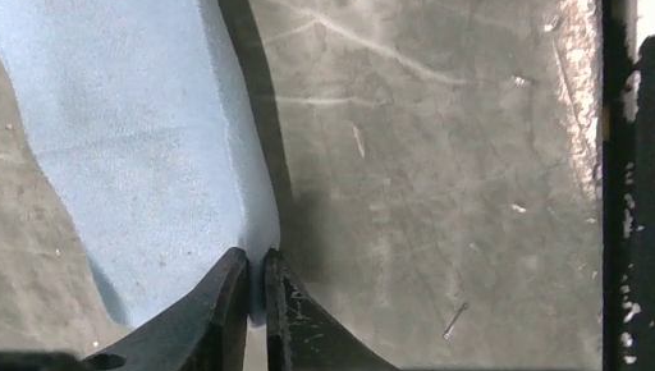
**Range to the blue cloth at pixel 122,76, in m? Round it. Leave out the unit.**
0.14

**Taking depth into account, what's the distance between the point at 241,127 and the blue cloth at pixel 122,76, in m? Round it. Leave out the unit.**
0.03

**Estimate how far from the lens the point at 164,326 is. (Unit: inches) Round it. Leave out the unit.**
3

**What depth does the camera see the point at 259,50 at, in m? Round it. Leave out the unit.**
0.13

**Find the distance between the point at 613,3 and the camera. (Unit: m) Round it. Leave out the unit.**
0.12

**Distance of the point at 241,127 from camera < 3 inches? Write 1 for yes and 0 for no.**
0

